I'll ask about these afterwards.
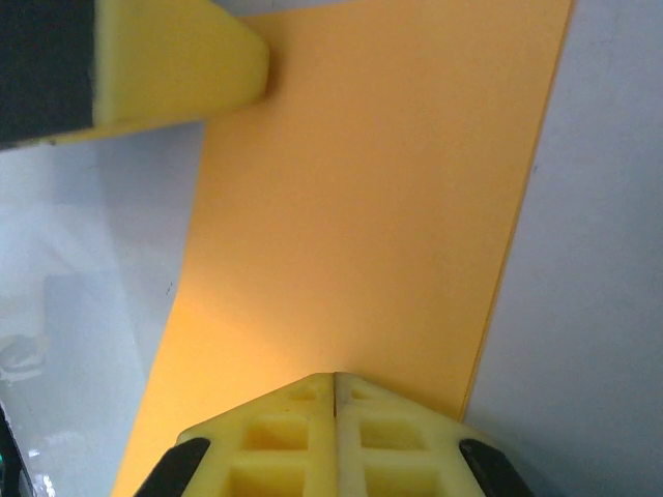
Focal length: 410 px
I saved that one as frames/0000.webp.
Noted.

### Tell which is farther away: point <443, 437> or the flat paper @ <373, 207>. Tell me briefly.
The farther one is the flat paper @ <373, 207>.

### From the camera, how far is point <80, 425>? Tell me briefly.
It's roughly 22.2 cm from the lens.

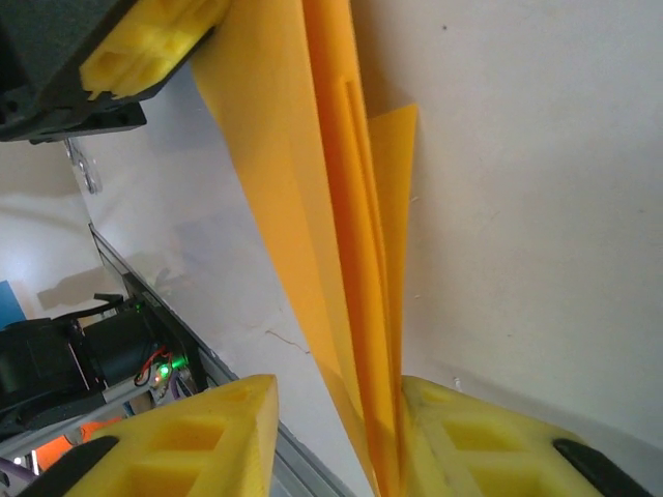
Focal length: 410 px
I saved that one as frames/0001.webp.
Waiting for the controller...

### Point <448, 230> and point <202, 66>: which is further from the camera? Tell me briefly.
The farther one is point <202, 66>.

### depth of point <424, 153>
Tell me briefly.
About 8.7 cm from the camera.

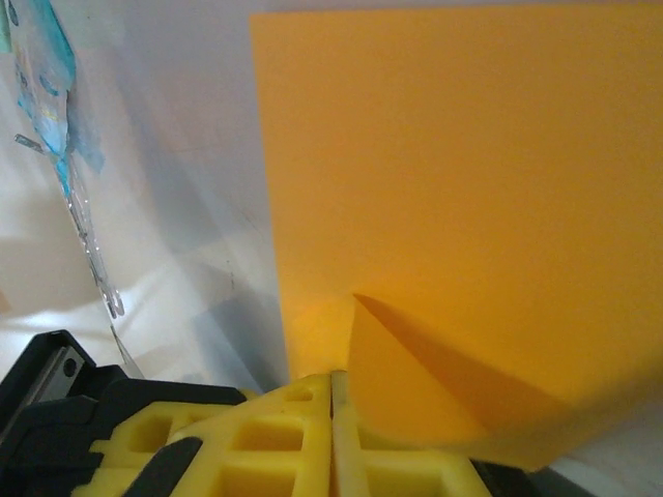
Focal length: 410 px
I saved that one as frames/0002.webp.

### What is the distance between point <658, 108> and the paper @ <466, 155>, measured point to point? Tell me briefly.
Around 1.8 cm.

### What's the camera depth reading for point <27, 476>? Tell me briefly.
Looks like 10.2 cm.

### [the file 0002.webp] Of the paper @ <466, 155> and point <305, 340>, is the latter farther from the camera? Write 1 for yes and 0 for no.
1

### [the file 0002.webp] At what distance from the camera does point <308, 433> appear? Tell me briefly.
6.6 cm, roughly.

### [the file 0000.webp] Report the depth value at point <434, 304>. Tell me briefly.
8.0 cm, roughly.

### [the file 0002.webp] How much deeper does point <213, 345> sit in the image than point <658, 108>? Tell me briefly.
by 14.7 cm

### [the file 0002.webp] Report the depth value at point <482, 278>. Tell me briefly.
About 5.3 cm.

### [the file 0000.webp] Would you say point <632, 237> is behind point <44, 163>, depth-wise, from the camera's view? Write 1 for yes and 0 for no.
0

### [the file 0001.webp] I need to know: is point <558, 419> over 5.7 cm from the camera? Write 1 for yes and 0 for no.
1

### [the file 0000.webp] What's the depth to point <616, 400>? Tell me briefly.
It's roughly 6.1 cm from the lens.

